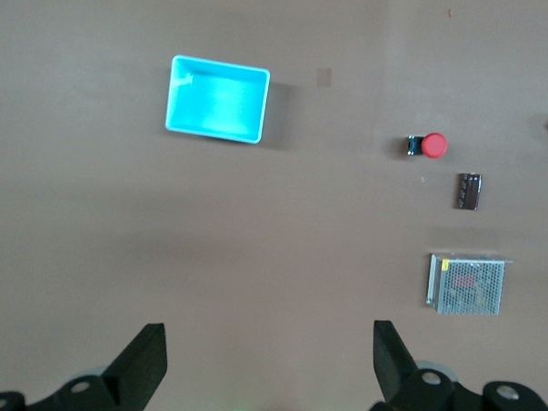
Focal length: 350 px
| end effector lateral offset to the red button | 22 cm to the right |
| Own-frame vertical TCP shift toward the red button | up |
